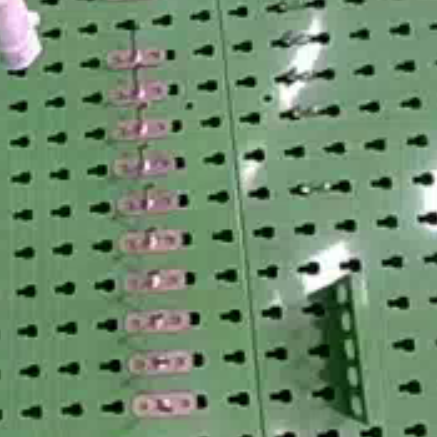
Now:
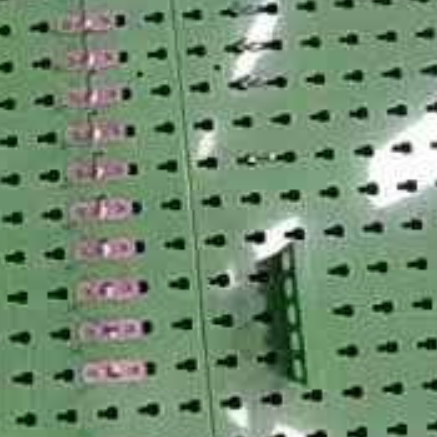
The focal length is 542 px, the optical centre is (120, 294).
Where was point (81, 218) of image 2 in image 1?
[131, 250]
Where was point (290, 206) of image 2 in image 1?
[346, 236]
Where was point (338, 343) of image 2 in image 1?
[399, 378]
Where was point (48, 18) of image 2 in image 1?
[99, 54]
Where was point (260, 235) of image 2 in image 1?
[314, 266]
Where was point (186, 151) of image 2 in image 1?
[236, 181]
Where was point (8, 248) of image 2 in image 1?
[58, 279]
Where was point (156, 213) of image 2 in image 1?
[206, 244]
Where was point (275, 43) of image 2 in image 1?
[327, 73]
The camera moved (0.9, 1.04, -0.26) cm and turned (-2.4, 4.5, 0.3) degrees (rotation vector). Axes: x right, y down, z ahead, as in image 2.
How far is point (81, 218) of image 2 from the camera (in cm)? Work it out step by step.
Match in image 1: (131, 250)
Lens distortion: small
Without the rotation = (131, 250) rotated by (2.4, -4.5, -0.3) degrees = (88, 227)
Disparity in y = 227 - 218 = 9 px, too small to triangulate
Depth by eye: about 67.4 cm
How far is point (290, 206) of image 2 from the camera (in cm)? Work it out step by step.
Match in image 1: (346, 236)
Lens distortion: small
Without the rotation = (346, 236) rotated by (2.4, -4.5, -0.3) degrees = (298, 214)
Disparity in x = 298 - 290 = 8 px, too small to triangulate
Depth by eye: about 67.5 cm
